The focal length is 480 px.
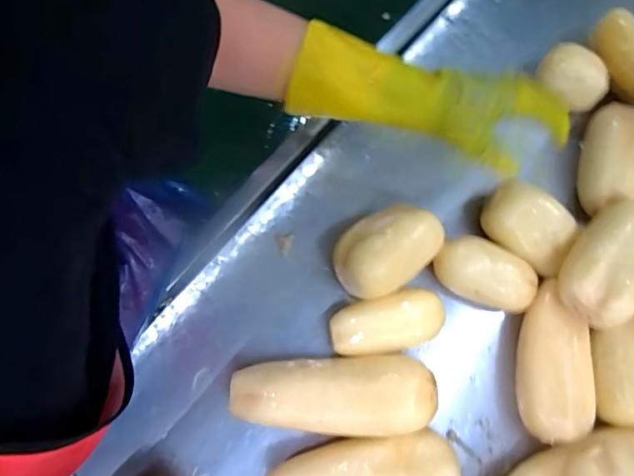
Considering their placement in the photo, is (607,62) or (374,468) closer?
(374,468)

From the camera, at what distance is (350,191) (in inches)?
21.57

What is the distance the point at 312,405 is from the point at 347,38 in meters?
0.333

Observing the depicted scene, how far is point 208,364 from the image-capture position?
50.4 centimetres

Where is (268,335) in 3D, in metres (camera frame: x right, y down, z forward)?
(-0.051, 0.104, 0.517)

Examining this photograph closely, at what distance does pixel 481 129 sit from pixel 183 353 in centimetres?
37.3

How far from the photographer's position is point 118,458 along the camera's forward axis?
49.2cm

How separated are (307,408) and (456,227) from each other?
0.265m

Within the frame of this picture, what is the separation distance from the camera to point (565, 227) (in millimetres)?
494

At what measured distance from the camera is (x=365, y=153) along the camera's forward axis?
0.558 metres

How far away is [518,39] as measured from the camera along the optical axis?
593 millimetres

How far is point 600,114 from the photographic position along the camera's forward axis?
0.527 m

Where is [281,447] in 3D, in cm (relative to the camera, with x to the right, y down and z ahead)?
(-3.6, 21.4, 49.8)

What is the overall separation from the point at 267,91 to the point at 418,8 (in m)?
0.254

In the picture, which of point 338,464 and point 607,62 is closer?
point 338,464

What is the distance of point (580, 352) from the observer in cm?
46.9

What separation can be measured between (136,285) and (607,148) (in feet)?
1.701

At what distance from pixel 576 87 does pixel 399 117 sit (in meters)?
0.265

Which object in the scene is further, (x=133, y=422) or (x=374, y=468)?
(x=133, y=422)

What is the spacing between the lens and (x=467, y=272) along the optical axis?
1.625ft

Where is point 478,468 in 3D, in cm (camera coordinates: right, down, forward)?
(17.1, 24.2, 49.9)
